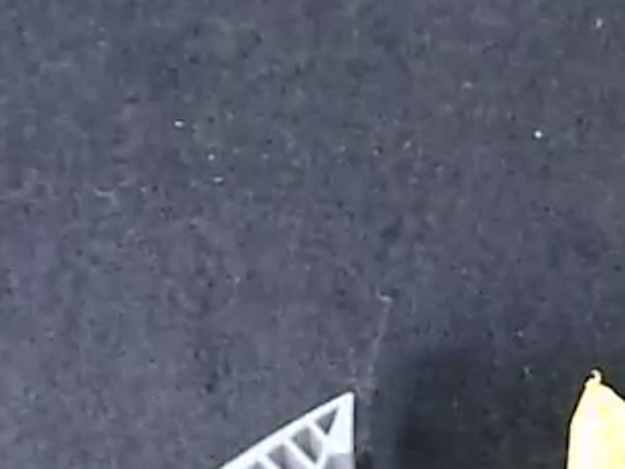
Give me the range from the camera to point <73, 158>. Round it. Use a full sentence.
From the viewpoint of this photo, point <73, 158> is 14 centimetres away.

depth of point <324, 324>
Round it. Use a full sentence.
The estimated depth of point <324, 324> from the camera is 13 centimetres.

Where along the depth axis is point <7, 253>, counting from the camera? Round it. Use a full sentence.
The picture puts point <7, 253> at a depth of 14 centimetres.

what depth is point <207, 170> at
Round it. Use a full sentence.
The picture puts point <207, 170> at a depth of 13 centimetres.

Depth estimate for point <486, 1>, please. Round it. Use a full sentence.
Point <486, 1> lies at roughly 12 centimetres from the camera.

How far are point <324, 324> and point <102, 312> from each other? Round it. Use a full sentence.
The distance of point <324, 324> from point <102, 312> is about 3 centimetres.

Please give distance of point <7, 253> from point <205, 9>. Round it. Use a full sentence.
A straight line from point <7, 253> to point <205, 9> would be 5 centimetres long.

